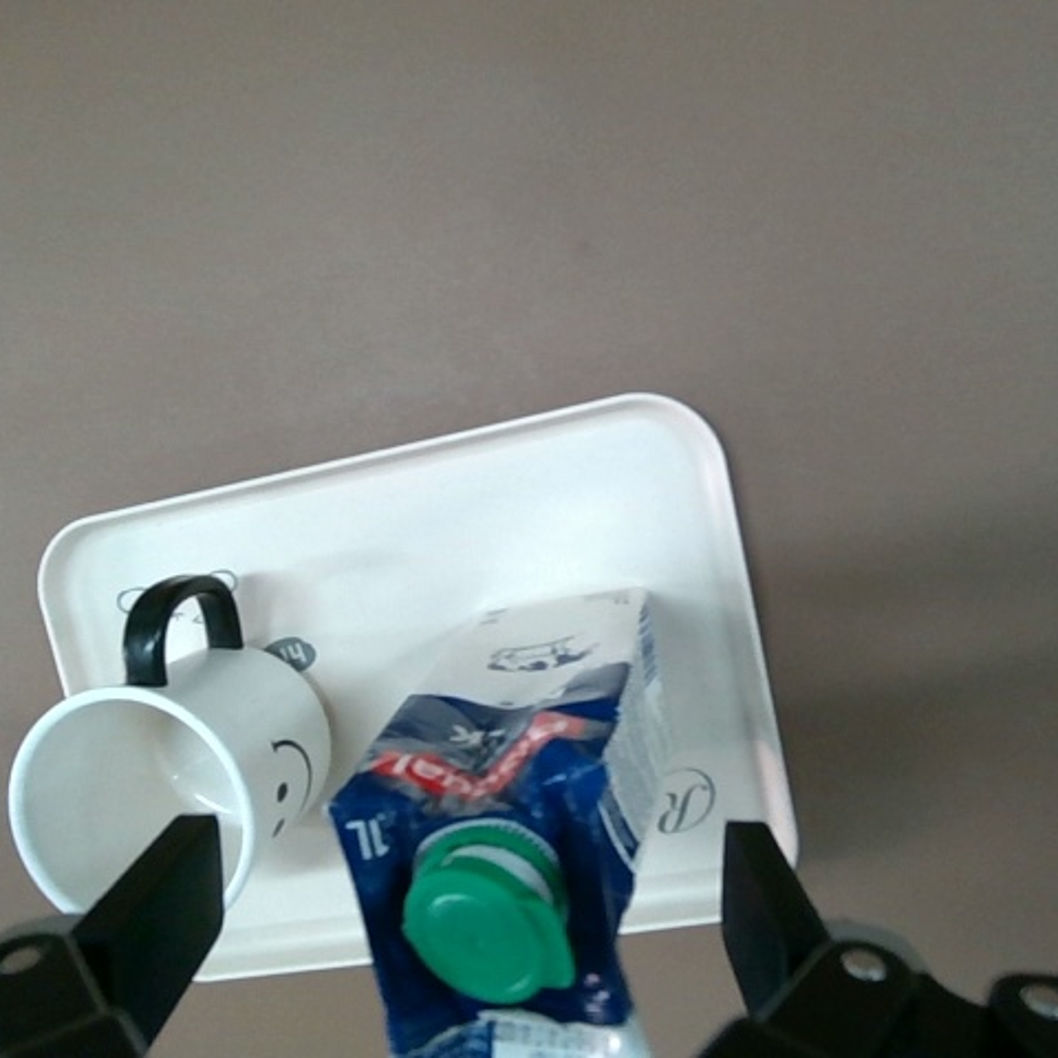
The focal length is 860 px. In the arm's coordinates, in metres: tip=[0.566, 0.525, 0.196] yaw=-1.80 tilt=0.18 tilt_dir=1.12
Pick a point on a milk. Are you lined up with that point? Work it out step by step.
Milk: pixel (521, 847)
Spot straight below the gripper: (483, 837)
Gap right in the image ≈ 0.007 m
Gap up in the image ≈ -0.003 m
Image right, in the arm's axes = (cos(yaw), sin(yaw)) = (cos(-1.80), sin(-1.80)) = (-0.227, -0.974)
Image up, in the arm's axes = (-sin(yaw), cos(yaw)) = (0.974, -0.227)
Move = gap right × image right + gap up × image up = 0.007 × (-0.227, -0.974) + (-0.003) × (0.974, -0.227) = (-0.005, -0.006) m
Target = tip + move = (0.566, 0.525) + (-0.005, -0.006) = (0.561, 0.519) m
Distance to move = √((-0.005)² + (-0.006)²) = 0.008 m
Lined up (within 0.02 m)? 0.008 < 0.02, so yes
